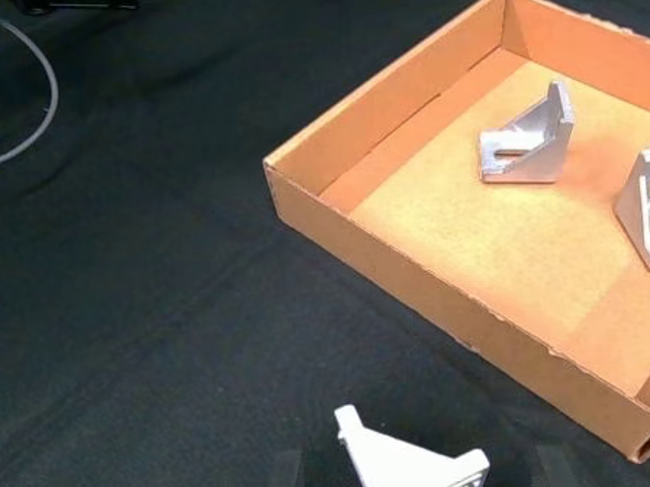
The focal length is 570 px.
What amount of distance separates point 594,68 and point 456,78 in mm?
82

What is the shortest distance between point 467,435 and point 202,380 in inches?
4.45

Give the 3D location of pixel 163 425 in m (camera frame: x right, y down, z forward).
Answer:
(-0.065, 0.074, 0.235)

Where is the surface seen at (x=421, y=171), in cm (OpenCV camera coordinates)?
(5.2, -3.9, 30.7)

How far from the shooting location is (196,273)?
28.2cm

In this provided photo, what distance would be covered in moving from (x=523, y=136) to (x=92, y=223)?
232 mm

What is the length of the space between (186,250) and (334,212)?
87 mm

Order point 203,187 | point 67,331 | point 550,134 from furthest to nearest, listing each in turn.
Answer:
point 203,187, point 550,134, point 67,331

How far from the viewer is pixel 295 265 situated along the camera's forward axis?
0.279 metres

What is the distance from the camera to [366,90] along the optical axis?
29.4cm

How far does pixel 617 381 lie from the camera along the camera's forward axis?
22.2cm

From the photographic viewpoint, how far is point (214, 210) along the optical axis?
30.7 cm

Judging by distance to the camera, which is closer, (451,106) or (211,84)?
(451,106)

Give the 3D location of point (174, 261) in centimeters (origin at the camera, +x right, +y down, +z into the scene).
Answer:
(-7.3, 0.9, 28.8)

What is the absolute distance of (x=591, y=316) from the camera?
0.794ft

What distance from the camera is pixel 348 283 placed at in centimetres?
26.9

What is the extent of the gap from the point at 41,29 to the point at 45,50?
2.7cm

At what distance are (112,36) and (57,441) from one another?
0.291 m

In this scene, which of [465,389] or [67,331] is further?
[67,331]

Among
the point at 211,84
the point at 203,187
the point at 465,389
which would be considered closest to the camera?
the point at 465,389

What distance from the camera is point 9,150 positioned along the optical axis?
1.153ft

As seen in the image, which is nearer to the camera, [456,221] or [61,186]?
[456,221]

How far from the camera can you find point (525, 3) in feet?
1.114
